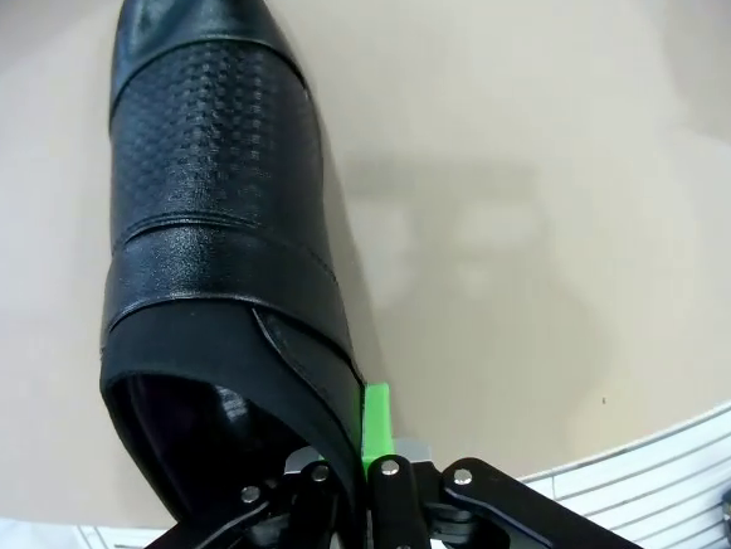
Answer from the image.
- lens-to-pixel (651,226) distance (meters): 0.18
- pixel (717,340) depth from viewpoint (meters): 0.18
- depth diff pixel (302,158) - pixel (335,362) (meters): 0.02
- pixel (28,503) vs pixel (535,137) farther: pixel (28,503)
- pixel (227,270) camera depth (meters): 0.11
